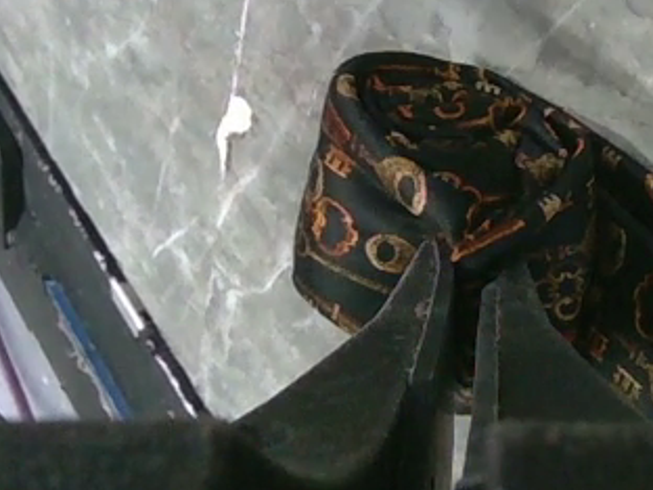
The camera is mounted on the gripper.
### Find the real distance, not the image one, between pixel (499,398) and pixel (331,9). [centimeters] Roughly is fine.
15

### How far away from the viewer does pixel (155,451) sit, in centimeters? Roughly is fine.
4

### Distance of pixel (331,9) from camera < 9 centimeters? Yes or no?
No.

